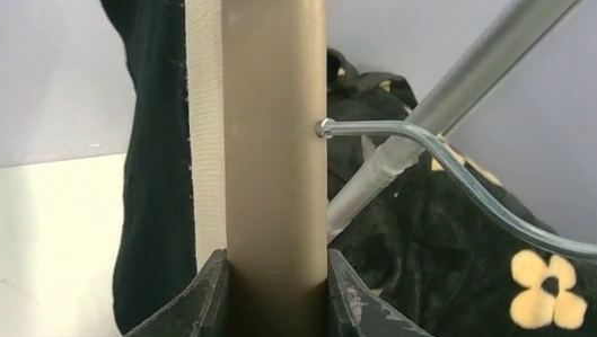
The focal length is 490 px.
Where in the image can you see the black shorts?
(151, 151)

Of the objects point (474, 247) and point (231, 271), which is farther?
point (474, 247)

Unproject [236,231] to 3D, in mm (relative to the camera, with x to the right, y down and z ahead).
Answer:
(-15, 15, 118)

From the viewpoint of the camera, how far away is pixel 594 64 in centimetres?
71.3

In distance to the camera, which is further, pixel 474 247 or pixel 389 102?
pixel 389 102

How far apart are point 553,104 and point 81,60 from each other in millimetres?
675

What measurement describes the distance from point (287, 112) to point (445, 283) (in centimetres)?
43.2

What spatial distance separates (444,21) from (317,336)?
0.677m

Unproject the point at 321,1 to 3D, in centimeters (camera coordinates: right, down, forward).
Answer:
(0.5, -3.8, 11.4)

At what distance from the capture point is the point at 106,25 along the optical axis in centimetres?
48.9

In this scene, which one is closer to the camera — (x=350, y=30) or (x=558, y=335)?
(x=558, y=335)

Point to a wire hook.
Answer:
(536, 231)

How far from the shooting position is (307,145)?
4.47 inches

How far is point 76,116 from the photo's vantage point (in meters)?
0.576

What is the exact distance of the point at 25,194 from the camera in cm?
58.3

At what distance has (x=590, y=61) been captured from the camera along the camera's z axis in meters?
0.715

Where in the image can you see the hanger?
[274, 96]

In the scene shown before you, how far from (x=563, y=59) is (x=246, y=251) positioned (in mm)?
776

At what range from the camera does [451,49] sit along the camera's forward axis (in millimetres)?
783

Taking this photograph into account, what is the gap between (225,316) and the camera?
0.317 ft
